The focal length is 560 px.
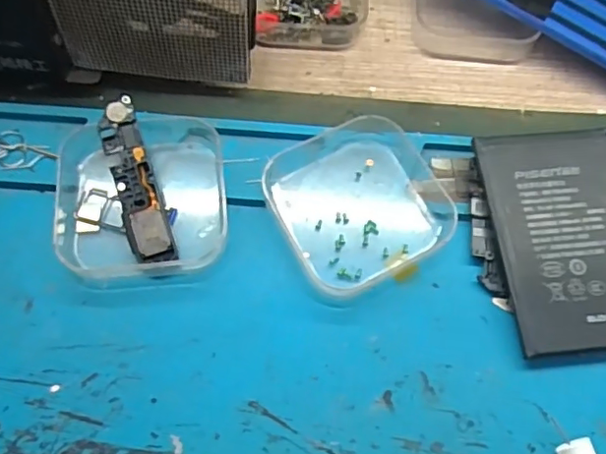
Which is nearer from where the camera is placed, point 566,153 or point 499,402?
point 499,402

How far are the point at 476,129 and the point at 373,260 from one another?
0.087 metres

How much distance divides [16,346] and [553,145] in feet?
0.722

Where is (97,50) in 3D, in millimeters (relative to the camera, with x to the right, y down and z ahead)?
(-89, -77, 242)

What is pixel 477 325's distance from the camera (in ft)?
0.687

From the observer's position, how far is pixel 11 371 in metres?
0.192

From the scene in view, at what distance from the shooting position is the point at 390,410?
0.193m

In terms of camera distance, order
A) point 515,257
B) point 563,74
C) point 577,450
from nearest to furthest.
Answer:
1. point 577,450
2. point 515,257
3. point 563,74

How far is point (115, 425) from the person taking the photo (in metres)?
0.186

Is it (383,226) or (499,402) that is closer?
(499,402)

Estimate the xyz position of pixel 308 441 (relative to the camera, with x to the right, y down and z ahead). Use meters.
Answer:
(0.002, 0.072, 0.187)

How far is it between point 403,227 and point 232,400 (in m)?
0.093

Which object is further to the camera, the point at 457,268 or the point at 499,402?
the point at 457,268

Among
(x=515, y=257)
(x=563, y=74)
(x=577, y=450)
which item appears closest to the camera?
(x=577, y=450)

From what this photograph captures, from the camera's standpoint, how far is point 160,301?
8.18 inches

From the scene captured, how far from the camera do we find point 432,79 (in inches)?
10.83

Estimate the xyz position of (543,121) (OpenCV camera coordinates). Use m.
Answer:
(0.112, -0.049, 0.260)

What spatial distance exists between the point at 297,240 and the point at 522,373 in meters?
0.096

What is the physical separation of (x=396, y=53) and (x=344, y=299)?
139 millimetres

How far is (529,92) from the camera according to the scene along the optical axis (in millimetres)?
273

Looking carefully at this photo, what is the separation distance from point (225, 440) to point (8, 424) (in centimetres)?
7.2

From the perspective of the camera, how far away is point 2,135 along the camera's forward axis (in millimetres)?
238

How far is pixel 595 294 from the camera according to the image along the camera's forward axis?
20.6 cm
